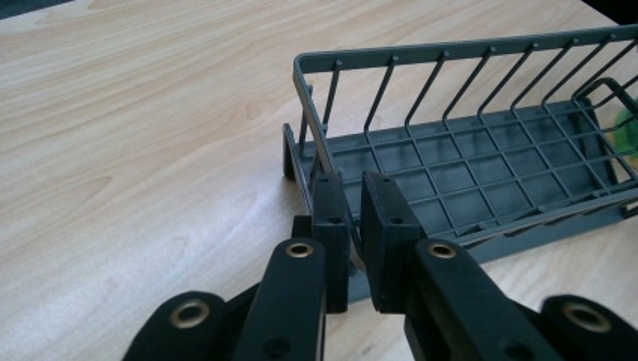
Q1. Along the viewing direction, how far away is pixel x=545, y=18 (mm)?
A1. Approximately 363 mm.

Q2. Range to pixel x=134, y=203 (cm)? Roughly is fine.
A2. 20 cm.

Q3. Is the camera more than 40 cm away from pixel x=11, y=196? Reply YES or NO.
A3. NO

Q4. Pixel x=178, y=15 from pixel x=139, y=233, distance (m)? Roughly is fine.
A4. The distance is about 0.20 m.

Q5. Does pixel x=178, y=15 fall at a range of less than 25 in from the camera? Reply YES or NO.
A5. YES

